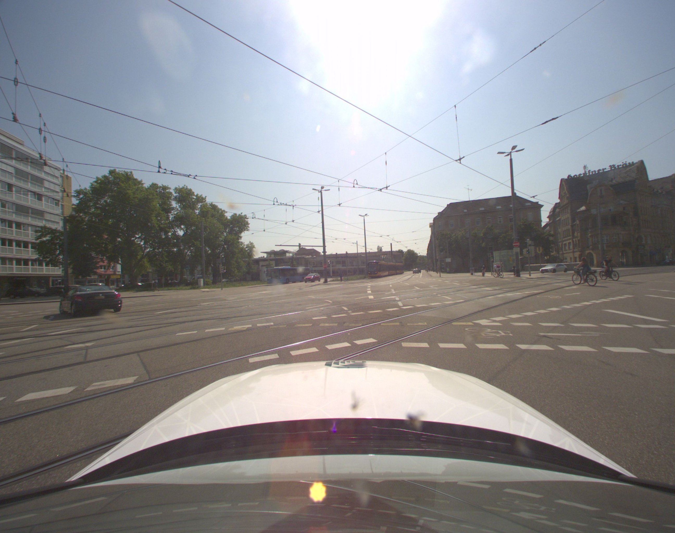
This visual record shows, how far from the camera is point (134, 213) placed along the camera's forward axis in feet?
124

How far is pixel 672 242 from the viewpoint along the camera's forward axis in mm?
74436

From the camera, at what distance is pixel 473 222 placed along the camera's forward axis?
222 feet

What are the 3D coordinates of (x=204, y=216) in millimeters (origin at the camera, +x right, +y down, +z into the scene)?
(-28546, -9937, 52284)

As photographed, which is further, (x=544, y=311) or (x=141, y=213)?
(x=141, y=213)

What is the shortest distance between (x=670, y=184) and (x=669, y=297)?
11385cm

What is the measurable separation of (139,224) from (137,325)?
40.7 meters

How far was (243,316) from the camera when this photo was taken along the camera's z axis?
31.0 ft

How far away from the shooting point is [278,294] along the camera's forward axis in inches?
754

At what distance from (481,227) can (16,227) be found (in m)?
90.4

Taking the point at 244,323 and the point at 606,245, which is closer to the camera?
the point at 244,323

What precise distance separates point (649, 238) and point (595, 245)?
23.2 metres

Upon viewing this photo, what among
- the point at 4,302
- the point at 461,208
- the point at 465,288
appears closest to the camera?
the point at 465,288

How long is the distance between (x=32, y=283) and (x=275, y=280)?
39412 mm

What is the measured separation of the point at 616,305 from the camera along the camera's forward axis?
27.4ft

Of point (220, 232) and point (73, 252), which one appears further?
point (220, 232)

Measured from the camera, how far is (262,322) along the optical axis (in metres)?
7.92

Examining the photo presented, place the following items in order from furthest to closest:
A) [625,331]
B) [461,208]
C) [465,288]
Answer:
[461,208], [465,288], [625,331]

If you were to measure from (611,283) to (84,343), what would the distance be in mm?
24865

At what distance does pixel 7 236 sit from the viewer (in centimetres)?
3640

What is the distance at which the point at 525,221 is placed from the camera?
55.3 m

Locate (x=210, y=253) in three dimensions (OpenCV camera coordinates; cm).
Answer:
(-2720, -244, 5220)

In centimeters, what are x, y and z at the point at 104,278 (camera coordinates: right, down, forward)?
(-5326, 302, 5650)
